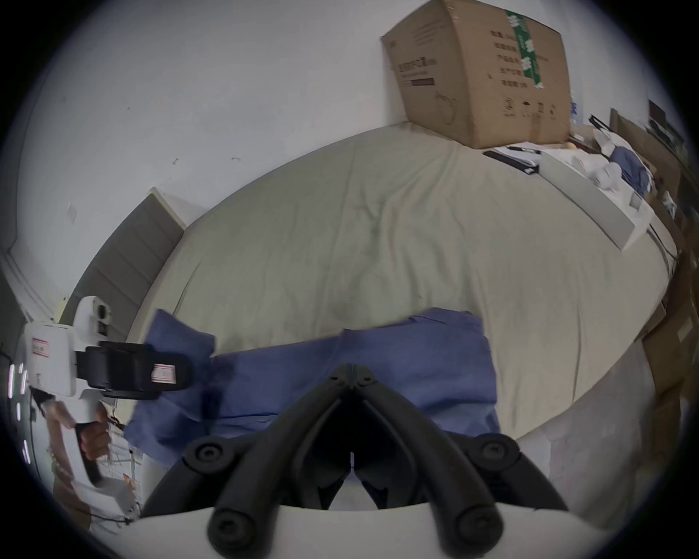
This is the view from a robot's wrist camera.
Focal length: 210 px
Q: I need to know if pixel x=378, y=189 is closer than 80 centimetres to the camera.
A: Yes
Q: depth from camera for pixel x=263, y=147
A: 87.1 centimetres
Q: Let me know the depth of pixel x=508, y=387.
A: 14.5 centimetres
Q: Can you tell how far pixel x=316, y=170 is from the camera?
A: 66.5 centimetres
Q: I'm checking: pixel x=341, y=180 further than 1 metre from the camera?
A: No
